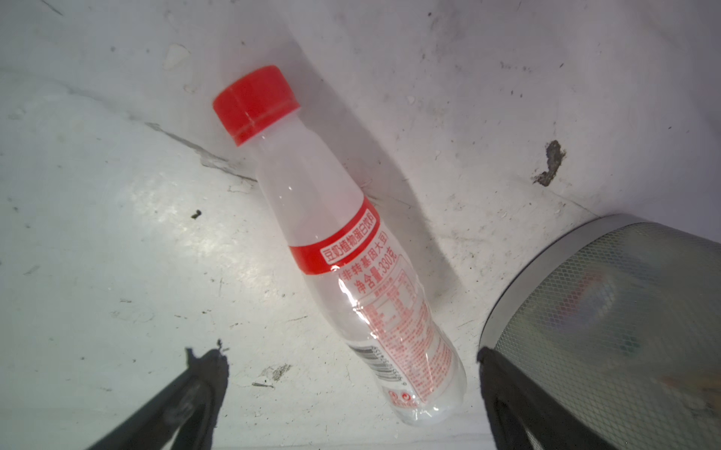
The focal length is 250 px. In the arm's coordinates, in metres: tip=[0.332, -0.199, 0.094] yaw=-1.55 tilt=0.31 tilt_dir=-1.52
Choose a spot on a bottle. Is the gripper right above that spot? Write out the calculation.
Bottle: at (361, 278)
Where the gripper would land: (340, 318)
Gap right in the picture ≈ 0.010 m
Gap up in the picture ≈ 0.018 m
Picture right, in the arm's axes = (cos(yaw), sin(yaw)) = (cos(-1.55), sin(-1.55)) = (0.021, -1.000)
Picture up, in the arm's axes = (-sin(yaw), cos(yaw)) = (1.000, 0.021)
Move = gap right * picture right + gap up * picture up = 0.010 * (0.021, -1.000) + 0.018 * (1.000, 0.021) = (0.018, -0.010) m
Target = tip + move = (0.332, -0.199) + (0.018, -0.010) = (0.350, -0.209) m
Distance to move = sqrt(0.018^2 + (-0.010)^2) = 0.021 m
Lined up (within 0.02 m)? 0.021 >= 0.02, so no
